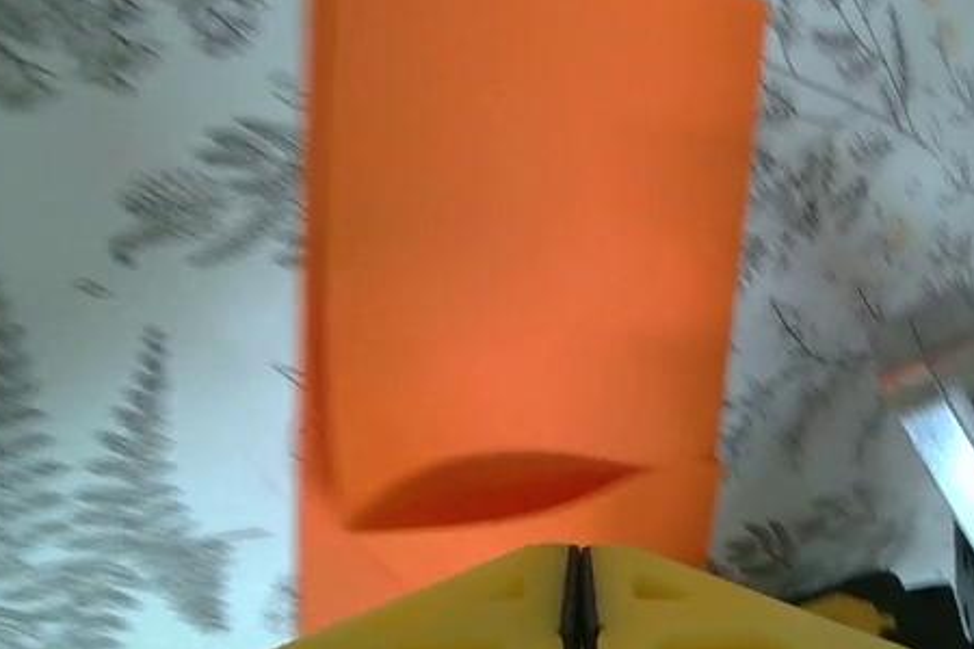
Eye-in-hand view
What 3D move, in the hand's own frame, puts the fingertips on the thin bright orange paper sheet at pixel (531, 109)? 0.008 m to the left / 0.033 m up / 0.077 m forward
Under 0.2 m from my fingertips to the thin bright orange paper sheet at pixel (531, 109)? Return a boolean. True
